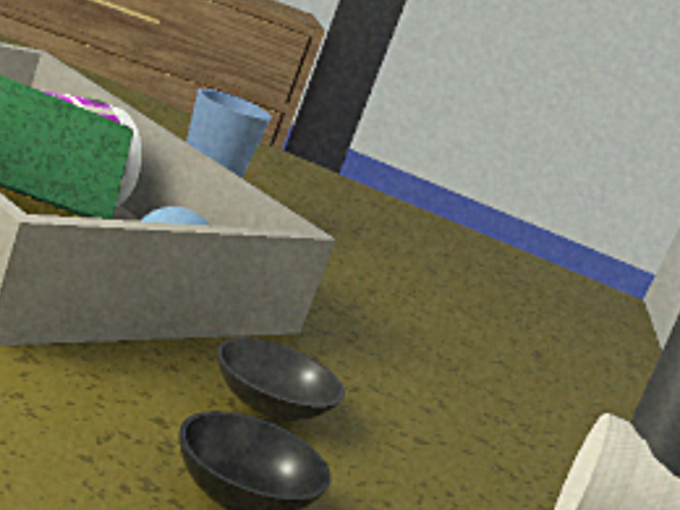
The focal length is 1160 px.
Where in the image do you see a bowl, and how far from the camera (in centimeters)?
(252, 464), 61.2 centimeters

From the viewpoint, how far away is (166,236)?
0.70 metres

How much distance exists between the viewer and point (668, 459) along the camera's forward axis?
1.528ft

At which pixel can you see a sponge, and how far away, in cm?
(37, 147), 76.1 cm

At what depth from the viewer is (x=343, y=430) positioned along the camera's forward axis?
71.0 cm

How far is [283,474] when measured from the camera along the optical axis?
60.8 cm

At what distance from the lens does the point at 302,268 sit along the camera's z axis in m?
0.81
